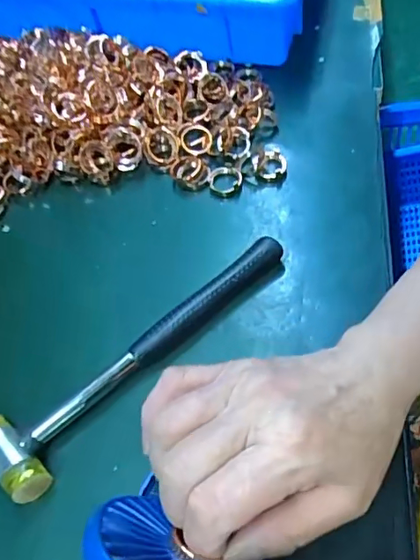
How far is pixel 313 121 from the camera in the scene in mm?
469

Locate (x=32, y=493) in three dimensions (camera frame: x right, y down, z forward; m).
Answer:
(-0.106, 0.131, 0.309)

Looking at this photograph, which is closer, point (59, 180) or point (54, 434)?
point (54, 434)

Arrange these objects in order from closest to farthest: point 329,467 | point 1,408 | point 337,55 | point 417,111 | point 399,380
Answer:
point 329,467, point 399,380, point 1,408, point 337,55, point 417,111

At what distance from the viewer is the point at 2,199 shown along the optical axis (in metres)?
0.462

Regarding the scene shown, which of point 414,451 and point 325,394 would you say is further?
point 414,451

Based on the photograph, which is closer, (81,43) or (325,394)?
(325,394)

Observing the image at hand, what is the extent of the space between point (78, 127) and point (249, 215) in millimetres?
157

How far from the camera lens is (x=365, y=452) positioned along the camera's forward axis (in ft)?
0.632

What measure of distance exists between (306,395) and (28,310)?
29.5 centimetres

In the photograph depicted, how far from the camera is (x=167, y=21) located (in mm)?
504

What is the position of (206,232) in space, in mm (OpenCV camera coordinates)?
(1, -34, 426)

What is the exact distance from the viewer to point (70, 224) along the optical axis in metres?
0.452

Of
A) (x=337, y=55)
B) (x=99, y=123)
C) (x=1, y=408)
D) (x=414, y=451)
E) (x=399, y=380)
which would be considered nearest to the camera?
(x=399, y=380)

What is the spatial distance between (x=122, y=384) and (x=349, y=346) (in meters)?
0.166

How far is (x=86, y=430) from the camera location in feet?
1.089

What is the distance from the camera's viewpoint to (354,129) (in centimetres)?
46.1

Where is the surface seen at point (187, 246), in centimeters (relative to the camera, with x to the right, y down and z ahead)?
(-1.5, -2.3, 42.4)

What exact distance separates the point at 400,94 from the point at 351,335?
1.577 meters

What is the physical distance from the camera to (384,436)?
0.201 metres

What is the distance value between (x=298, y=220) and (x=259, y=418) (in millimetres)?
250

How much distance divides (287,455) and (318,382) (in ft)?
0.134

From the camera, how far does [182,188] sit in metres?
0.444
